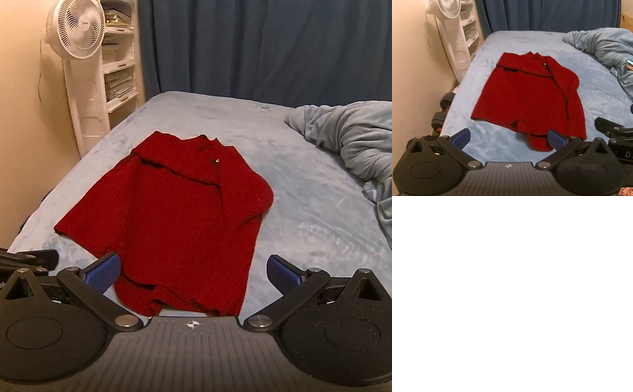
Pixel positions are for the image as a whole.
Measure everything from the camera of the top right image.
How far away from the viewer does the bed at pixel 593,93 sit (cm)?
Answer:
49.7 centimetres
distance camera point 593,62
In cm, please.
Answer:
72.2 centimetres
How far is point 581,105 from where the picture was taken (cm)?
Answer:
41.5 centimetres
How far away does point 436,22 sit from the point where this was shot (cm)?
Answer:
79.1 centimetres
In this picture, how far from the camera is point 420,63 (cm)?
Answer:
68.8 centimetres
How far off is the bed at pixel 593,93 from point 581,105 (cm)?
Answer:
16.1 centimetres
